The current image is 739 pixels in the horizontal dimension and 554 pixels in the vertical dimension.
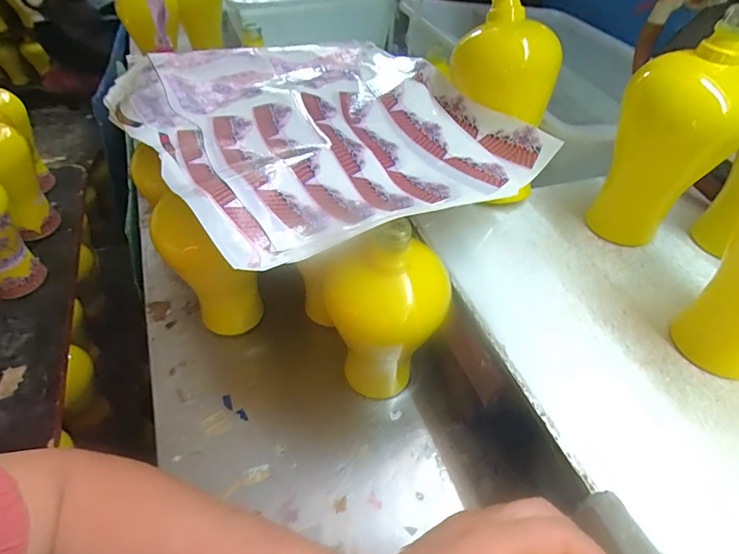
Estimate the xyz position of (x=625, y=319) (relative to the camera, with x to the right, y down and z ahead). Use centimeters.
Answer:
(22.6, 3.7, 39.9)

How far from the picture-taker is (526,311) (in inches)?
15.74

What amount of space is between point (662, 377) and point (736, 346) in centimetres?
5.7

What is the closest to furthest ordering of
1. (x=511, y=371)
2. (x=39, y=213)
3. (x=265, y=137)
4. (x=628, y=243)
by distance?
(x=511, y=371)
(x=265, y=137)
(x=628, y=243)
(x=39, y=213)

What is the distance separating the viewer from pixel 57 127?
3.709 ft

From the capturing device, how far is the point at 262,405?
0.461m

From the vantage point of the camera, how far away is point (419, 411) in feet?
1.538

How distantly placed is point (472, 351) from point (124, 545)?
0.914 feet

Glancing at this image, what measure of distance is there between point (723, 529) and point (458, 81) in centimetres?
41.2

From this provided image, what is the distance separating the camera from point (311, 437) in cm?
44.1

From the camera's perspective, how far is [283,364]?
49.5cm

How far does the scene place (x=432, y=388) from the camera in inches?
18.79

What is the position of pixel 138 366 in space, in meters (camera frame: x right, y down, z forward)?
(-0.426, 0.165, 0.834)

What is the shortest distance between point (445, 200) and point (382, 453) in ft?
0.808

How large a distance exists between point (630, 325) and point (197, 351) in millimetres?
433

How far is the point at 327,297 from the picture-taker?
0.391 m

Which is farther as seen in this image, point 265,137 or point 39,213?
point 39,213

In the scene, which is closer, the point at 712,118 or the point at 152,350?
the point at 712,118

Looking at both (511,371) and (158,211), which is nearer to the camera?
(511,371)

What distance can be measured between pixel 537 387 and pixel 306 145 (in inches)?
10.89

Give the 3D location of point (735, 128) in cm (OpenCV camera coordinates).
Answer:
(29.7, -12.0, 36.7)

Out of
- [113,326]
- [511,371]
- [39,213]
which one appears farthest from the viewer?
[113,326]

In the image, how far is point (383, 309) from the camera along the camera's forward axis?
362 mm
